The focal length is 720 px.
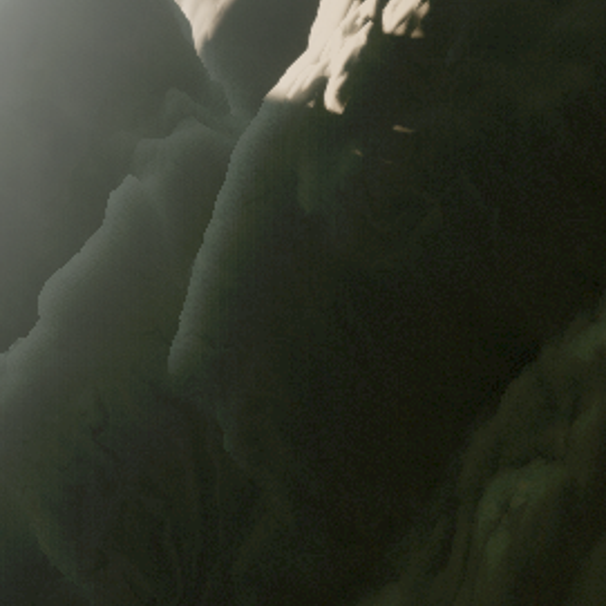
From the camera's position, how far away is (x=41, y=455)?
21.4 metres

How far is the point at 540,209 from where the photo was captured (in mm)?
17738

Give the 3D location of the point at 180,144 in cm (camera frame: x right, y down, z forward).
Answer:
(-599, -749, 3334)

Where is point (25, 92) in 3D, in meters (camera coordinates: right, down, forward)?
(-17.48, -13.15, 42.75)

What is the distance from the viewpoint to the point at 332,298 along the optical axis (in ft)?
67.1

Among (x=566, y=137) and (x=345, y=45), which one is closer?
(x=566, y=137)

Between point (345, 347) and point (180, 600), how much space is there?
9370mm

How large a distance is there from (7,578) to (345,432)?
1223cm

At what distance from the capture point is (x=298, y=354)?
20.9 meters

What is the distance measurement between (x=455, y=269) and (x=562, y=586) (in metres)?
8.04

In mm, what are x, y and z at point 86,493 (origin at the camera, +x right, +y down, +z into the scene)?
(-6758, 5851, 21191)

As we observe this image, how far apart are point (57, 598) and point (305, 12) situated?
7072 centimetres

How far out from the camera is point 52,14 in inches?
1772

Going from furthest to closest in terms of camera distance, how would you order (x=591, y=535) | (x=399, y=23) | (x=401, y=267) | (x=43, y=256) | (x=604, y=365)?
1. (x=43, y=256)
2. (x=401, y=267)
3. (x=399, y=23)
4. (x=604, y=365)
5. (x=591, y=535)

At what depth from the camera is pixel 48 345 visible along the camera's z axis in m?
24.2

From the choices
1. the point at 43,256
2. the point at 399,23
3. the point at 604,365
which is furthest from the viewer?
the point at 43,256

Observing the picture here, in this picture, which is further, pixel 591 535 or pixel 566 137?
pixel 566 137

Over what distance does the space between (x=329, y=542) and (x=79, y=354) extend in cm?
1016

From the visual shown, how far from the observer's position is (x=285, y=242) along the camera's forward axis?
21445 mm

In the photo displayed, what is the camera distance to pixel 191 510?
2269 cm

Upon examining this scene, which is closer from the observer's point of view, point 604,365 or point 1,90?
point 604,365

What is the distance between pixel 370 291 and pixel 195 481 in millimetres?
8652

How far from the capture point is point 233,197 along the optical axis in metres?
21.8
